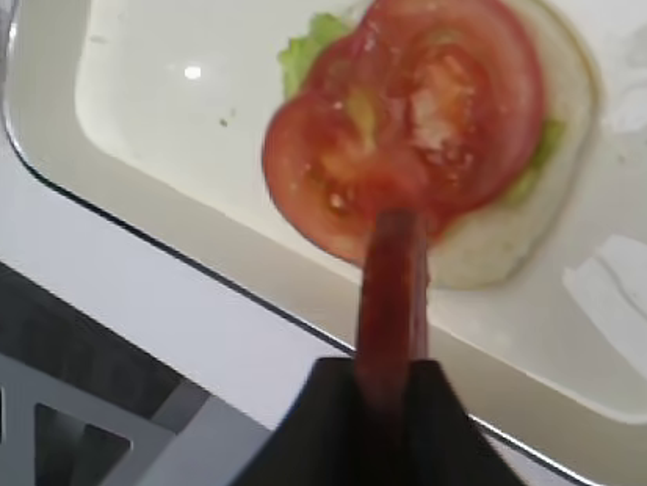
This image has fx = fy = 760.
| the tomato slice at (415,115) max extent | 90 mm |
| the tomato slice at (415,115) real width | 62 mm |
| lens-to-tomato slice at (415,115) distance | 208 mm |
